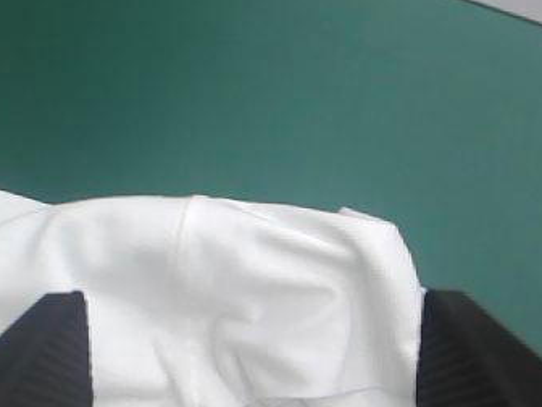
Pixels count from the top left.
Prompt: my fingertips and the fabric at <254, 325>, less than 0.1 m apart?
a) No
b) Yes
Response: a

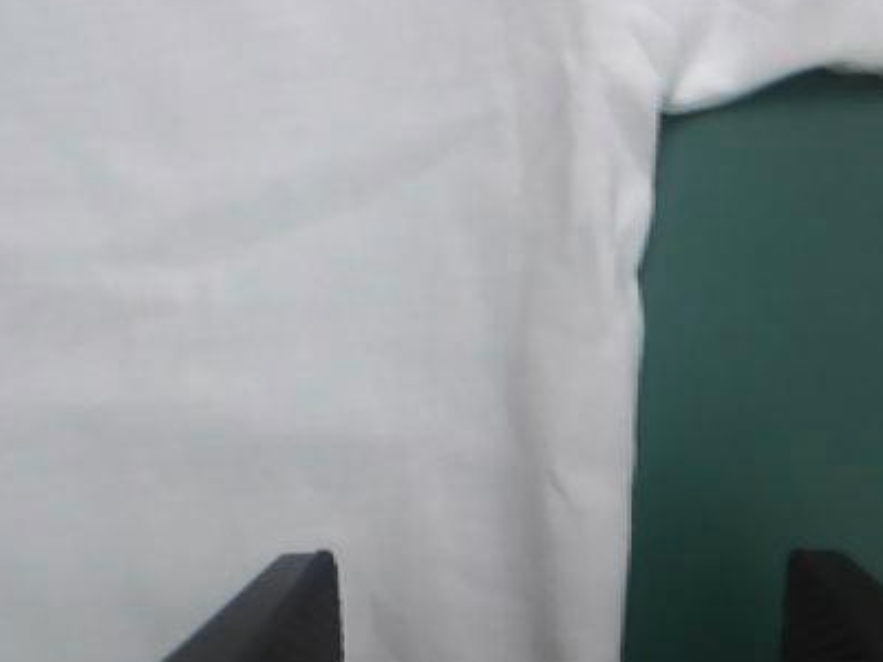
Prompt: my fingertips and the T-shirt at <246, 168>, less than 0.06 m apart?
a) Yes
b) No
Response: b

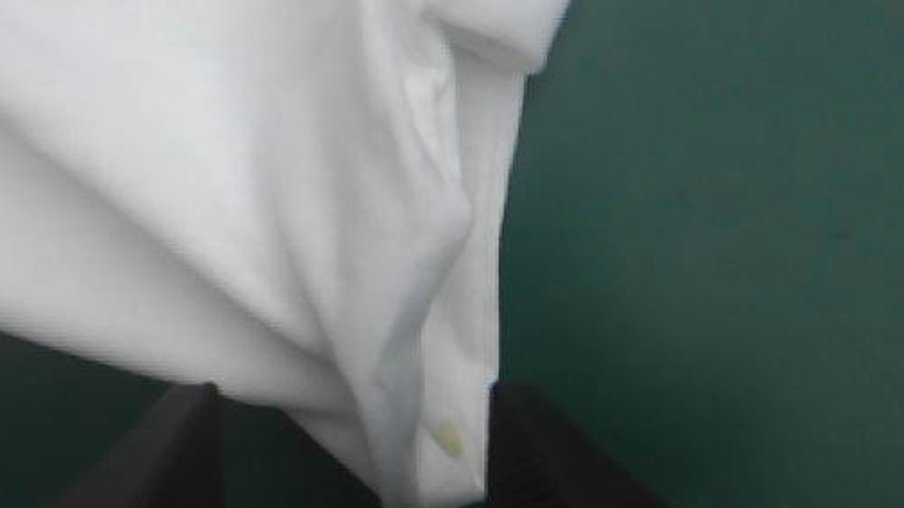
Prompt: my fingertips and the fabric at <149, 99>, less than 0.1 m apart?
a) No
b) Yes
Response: b

